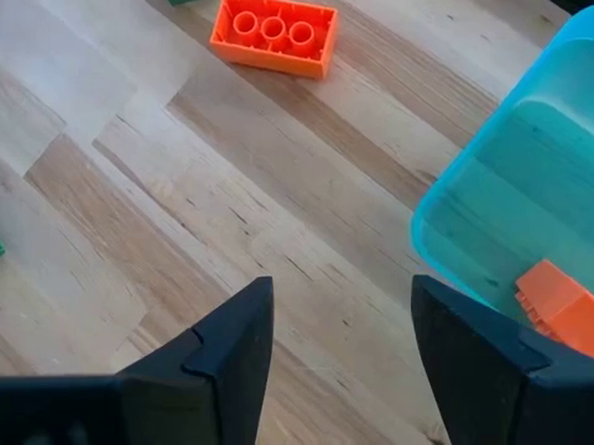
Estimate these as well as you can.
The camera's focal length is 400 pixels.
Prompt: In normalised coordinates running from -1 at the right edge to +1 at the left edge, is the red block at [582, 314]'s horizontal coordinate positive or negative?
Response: negative

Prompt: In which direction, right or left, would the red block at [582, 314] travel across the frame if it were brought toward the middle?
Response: left

